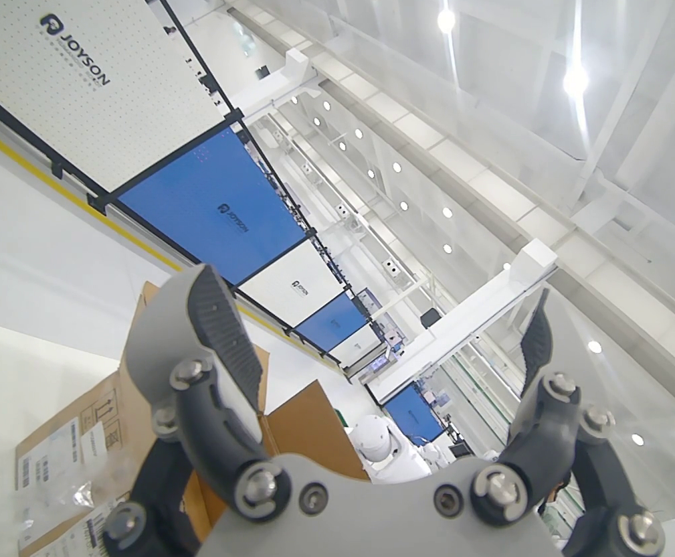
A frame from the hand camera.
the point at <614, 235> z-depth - 14.3 ft
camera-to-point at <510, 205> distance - 17.1 ft
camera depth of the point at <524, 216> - 16.7 ft
